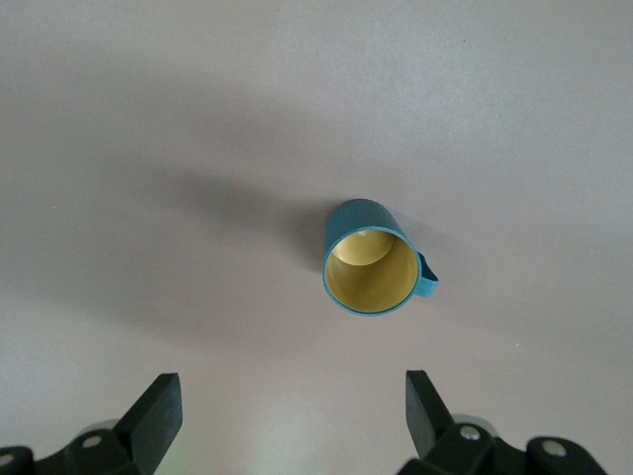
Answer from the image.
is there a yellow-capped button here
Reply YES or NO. NO
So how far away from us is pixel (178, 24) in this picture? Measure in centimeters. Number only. 33.4
